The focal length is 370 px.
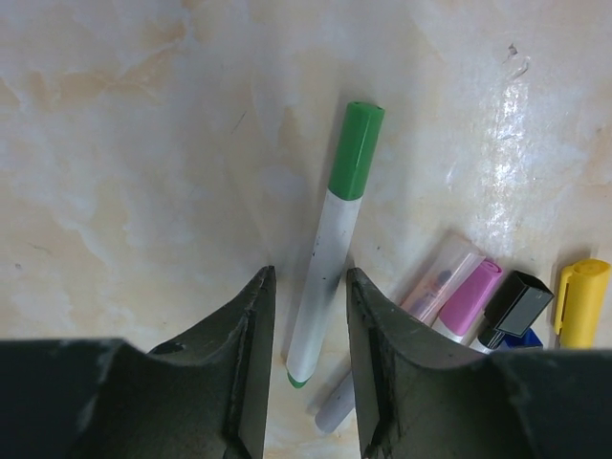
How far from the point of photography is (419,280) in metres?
0.15

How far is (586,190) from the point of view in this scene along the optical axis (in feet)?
0.43

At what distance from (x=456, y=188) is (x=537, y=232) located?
1.47 inches

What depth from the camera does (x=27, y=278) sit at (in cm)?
15.8

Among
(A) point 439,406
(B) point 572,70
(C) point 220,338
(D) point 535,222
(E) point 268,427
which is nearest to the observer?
(A) point 439,406

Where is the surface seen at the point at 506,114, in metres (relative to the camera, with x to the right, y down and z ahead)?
(0.064, -0.038, 0.121)

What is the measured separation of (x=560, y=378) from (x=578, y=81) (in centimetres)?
12.0

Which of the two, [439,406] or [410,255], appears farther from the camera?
[410,255]

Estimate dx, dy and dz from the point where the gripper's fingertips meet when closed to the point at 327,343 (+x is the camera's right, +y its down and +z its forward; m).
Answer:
(0.006, 0.032, 0.018)

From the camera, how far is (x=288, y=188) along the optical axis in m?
0.14

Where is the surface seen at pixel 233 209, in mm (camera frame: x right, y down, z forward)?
(-29, -8, 140)

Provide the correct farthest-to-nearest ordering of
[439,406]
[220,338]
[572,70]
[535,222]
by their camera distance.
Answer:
[535,222] → [572,70] → [220,338] → [439,406]

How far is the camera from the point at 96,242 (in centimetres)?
14.8

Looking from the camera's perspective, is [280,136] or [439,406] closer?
[439,406]

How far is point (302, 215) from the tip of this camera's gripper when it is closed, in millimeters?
27

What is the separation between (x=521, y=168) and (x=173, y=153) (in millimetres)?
122

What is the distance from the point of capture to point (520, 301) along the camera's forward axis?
14.0cm

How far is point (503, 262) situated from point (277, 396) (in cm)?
12.1

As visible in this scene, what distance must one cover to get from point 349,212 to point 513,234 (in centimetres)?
6.4

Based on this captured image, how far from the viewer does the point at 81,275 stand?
15.6 cm

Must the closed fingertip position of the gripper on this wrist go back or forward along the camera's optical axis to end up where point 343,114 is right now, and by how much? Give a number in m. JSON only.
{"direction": "back", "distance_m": 0.026}

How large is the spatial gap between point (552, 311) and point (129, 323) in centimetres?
18.2

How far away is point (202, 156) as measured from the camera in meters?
0.13

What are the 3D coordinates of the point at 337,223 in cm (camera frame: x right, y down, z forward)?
(0.9, -0.2, 13.2)

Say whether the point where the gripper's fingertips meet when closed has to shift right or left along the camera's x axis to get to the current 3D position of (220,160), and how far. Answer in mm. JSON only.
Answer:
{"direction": "left", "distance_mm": 33}

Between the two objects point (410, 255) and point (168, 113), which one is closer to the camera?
point (168, 113)

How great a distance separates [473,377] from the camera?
3.5cm
